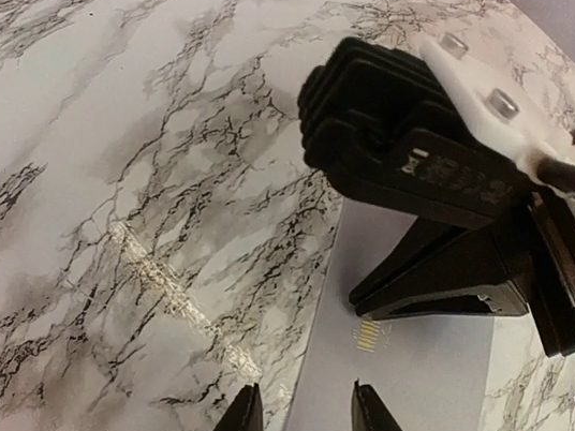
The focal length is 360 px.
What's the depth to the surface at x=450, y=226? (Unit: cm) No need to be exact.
12 cm.
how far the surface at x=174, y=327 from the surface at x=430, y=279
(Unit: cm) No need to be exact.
Looks like 11 cm.
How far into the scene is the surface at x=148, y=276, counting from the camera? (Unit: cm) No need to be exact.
Its depth is about 16 cm.
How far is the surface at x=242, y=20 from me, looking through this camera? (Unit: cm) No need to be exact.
Approximately 23 cm.
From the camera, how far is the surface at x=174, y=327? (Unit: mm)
About 153 mm from the camera.
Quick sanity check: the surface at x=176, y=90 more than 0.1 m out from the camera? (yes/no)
yes
